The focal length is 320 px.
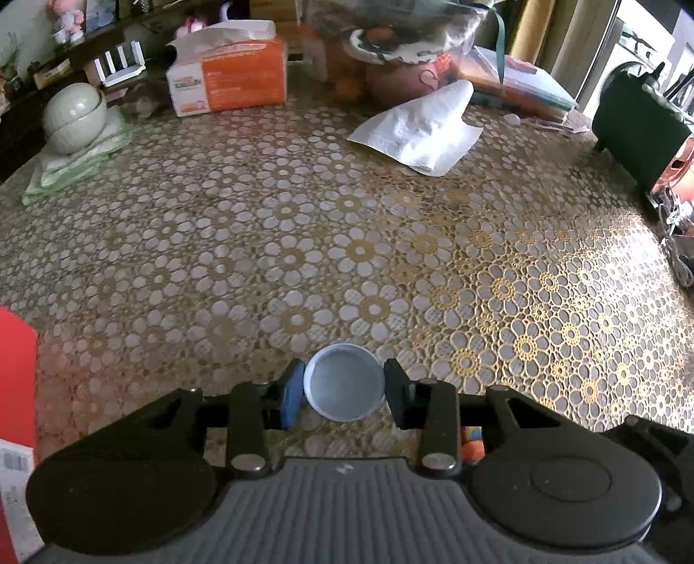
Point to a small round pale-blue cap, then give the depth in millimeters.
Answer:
(345, 382), 147 millimeters

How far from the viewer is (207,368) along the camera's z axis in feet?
0.583

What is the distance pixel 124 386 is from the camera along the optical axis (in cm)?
16.6

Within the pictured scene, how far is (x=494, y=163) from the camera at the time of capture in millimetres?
291

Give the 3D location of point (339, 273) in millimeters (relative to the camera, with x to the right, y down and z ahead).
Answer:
(-3, -10, 215)

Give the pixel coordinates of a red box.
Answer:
(15, 369)

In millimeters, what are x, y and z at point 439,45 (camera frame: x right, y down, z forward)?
(95, -242, 247)

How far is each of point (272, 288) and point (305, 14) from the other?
0.305m

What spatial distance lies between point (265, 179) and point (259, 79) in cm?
13.3

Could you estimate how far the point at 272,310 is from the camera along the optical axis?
19.9cm

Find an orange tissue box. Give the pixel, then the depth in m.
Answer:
[230,78], 0.276 m

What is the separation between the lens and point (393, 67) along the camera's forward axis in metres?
0.272

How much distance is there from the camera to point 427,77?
27.8 centimetres

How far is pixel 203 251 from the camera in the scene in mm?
219

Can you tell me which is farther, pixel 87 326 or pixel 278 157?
pixel 278 157

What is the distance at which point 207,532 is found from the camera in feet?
0.130

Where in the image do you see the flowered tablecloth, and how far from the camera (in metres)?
[347,226], 0.236 metres

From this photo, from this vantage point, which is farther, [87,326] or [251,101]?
[251,101]

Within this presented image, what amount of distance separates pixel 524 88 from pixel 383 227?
0.322 m

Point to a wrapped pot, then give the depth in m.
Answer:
(404, 65), 0.269 m

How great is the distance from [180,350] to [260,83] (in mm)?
278

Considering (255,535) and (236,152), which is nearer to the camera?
(255,535)

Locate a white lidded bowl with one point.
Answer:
(74,115)
